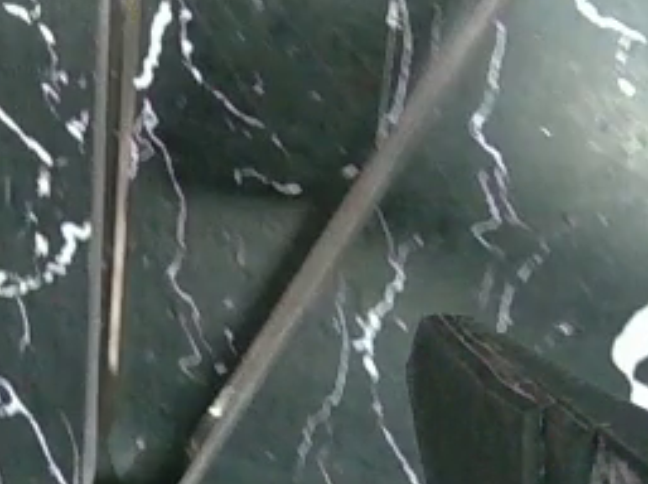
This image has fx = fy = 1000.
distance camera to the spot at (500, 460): 0.117 metres.
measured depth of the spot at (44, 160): 0.204 metres.
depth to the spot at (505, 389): 0.116 metres.
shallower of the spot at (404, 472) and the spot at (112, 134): The spot at (112, 134).
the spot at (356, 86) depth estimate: 0.195 metres.
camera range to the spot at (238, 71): 0.194 metres.
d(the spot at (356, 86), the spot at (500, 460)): 0.096 metres.
